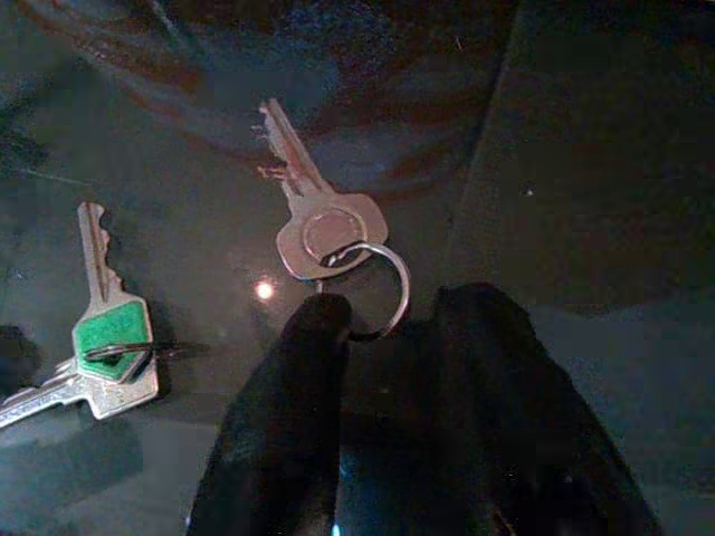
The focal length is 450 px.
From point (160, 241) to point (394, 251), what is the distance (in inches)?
2.48

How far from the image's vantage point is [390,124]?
123 mm

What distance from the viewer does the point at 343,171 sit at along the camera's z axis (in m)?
0.121

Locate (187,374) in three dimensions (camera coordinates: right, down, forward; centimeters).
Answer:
(-4.2, 2.7, 11.1)

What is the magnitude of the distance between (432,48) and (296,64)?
0.128ft

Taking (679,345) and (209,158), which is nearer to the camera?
(679,345)

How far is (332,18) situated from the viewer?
13.3 centimetres

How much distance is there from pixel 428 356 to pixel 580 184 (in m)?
0.058

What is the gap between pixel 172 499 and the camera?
10.4 cm

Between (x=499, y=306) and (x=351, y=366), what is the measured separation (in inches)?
1.53

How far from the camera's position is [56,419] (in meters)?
0.113

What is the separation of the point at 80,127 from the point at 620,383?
16.1cm

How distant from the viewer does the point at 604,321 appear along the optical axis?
10.5 cm

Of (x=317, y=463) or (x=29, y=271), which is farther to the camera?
(x=29, y=271)

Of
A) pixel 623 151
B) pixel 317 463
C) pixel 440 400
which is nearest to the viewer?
pixel 317 463

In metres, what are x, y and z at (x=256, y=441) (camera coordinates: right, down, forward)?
(-0.014, 0.025, 0.062)

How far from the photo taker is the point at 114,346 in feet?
0.352

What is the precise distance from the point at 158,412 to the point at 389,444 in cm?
5.6

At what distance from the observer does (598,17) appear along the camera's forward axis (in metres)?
0.124

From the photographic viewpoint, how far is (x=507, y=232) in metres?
0.112

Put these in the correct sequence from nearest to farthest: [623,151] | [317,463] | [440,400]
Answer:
[317,463] < [440,400] < [623,151]

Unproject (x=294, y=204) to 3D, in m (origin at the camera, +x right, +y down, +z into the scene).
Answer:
(-0.016, -0.015, 0.115)
